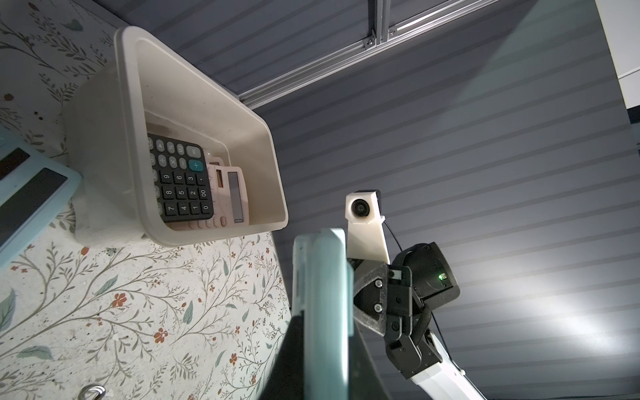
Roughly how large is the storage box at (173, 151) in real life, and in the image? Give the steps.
Real size ≈ 21.2 cm
Edge pixels: (163, 43), (183, 244)
Apparent size = √((183 - 163)² + (244 - 43)²) = 202 px
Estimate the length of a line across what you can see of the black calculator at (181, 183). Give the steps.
Real size ≈ 11.7 cm
Edge pixels: (175, 139), (187, 221)
Apparent size = √((187 - 175)² + (221 - 139)²) = 83 px
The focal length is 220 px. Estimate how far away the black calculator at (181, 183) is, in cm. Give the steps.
Distance = focal length × real size / apparent size = 220 × 11.7 / 83 = 31.0 cm
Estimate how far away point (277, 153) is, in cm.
73.8
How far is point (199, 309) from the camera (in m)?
0.379
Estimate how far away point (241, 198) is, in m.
0.439
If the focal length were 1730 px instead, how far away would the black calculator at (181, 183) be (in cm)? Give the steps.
Distance = focal length × real size / apparent size = 1730 × 11.7 / 83 = 243.9 cm
